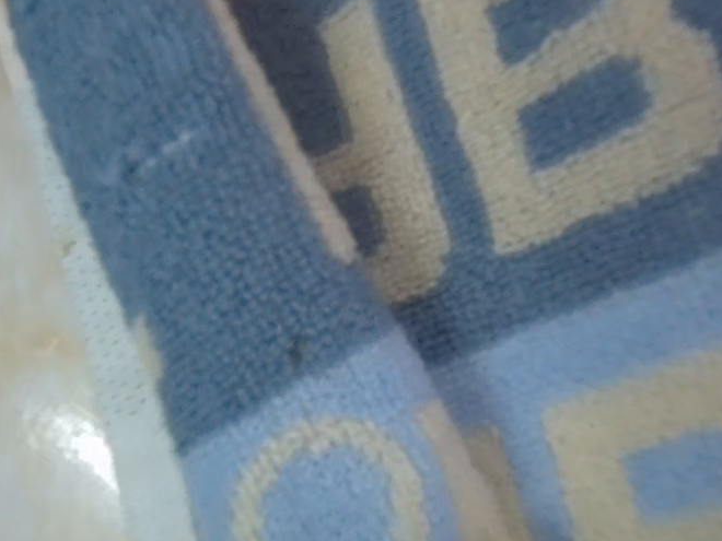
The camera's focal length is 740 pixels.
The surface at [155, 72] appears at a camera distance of 0.105 m.
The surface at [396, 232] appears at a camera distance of 0.107 m.
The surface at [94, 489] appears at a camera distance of 0.133 m.
